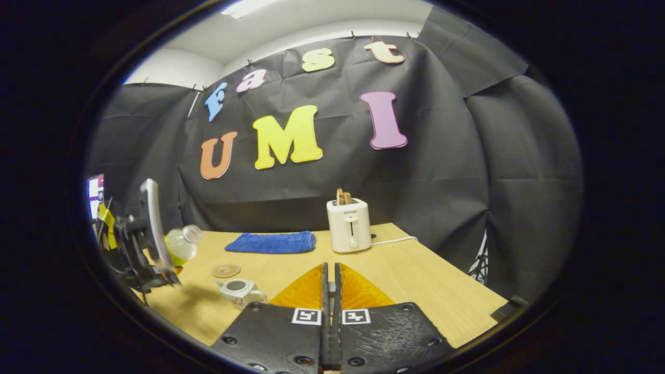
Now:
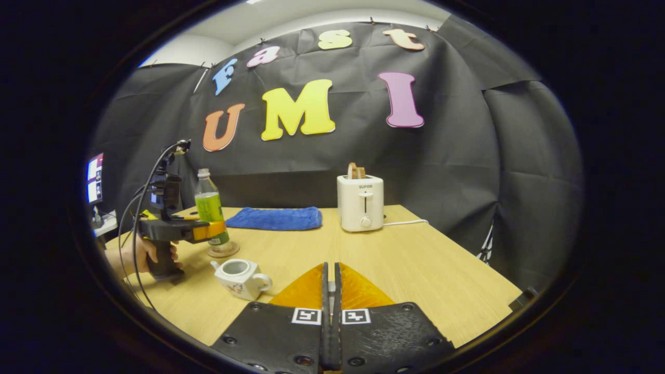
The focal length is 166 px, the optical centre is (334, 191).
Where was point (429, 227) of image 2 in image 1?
[417, 243]
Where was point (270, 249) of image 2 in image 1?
[268, 272]
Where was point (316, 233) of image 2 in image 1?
[309, 255]
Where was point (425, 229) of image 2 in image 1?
[412, 246]
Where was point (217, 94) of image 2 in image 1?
[211, 120]
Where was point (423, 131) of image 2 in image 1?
[407, 149]
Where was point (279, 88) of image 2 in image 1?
[268, 115]
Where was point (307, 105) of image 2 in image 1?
[295, 133]
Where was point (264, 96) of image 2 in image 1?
[254, 125]
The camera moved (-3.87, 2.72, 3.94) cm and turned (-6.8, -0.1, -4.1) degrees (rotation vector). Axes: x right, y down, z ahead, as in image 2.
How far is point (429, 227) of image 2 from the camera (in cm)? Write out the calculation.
Same point in image 1: (417, 243)
Lens distortion: too large to triangulate
Depth by eye: about 43.2 cm
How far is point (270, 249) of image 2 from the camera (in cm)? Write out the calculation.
Same point in image 1: (268, 272)
Lens distortion: too large to triangulate
Depth by eye: about 35.2 cm
